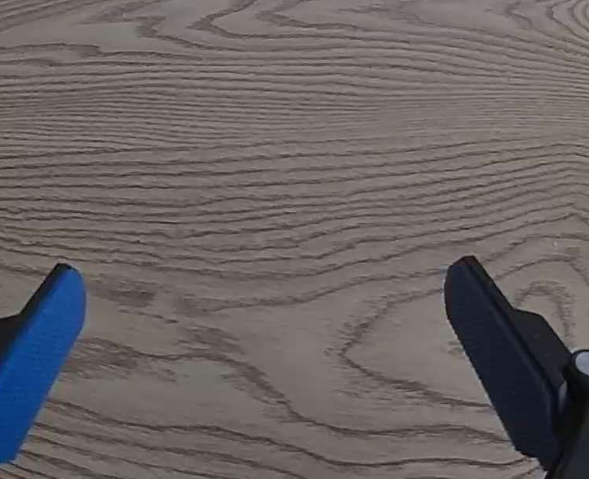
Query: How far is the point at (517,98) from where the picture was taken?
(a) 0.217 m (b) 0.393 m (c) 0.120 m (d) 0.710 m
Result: a
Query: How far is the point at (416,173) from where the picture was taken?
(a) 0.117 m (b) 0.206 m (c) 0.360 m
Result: b
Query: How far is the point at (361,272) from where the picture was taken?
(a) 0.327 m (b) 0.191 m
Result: b
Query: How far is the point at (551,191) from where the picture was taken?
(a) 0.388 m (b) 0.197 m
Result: b
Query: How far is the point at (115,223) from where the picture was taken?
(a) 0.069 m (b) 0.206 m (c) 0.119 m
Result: b
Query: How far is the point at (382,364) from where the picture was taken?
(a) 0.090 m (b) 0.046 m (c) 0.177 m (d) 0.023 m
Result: c
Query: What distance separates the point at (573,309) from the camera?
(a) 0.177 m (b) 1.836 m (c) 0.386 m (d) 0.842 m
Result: a
